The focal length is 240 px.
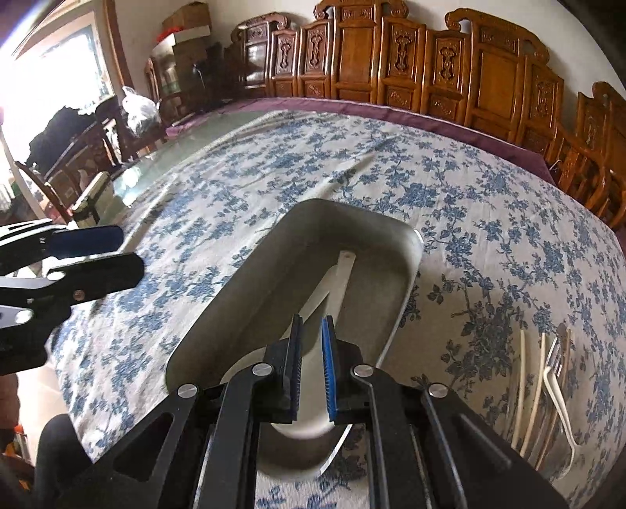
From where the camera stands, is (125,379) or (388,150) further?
(388,150)

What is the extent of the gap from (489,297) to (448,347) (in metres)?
0.08

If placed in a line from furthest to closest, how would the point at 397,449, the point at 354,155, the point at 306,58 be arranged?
the point at 306,58
the point at 354,155
the point at 397,449

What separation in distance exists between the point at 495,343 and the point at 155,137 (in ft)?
6.33

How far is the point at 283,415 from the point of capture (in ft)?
0.22

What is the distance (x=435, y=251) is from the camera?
236 mm

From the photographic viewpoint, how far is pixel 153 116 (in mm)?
1187

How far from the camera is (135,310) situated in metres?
0.22

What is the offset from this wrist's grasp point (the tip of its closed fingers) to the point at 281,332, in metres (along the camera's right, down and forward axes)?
(-0.026, 0.019, 0.064)

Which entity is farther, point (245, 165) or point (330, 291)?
point (245, 165)

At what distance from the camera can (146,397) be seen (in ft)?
0.53

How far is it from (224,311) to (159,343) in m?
0.10

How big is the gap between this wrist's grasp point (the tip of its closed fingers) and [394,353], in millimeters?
89

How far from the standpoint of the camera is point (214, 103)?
129.4 centimetres

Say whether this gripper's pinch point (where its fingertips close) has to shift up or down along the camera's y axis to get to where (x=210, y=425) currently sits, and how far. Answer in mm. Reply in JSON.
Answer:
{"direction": "down", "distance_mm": 20}

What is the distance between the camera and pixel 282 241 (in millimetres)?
215

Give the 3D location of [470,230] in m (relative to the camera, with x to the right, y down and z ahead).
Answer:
(0.198, -0.042, 0.251)

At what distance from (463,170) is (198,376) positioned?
46.9cm

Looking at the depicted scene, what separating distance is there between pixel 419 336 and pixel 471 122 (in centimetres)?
110.3

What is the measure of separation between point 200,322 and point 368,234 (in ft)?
0.53

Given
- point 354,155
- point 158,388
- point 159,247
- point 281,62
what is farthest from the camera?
point 281,62

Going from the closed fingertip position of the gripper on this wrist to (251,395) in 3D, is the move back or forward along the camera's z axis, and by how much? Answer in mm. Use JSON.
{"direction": "back", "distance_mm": 64}

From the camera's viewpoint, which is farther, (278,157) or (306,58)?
(306,58)

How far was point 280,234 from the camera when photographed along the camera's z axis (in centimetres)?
20.9

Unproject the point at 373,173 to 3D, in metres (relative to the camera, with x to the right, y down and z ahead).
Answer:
(0.094, -0.138, 0.340)

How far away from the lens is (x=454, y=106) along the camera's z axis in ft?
2.52

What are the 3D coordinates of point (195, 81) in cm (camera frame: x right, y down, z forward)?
(-77.4, -122.3, 112.1)
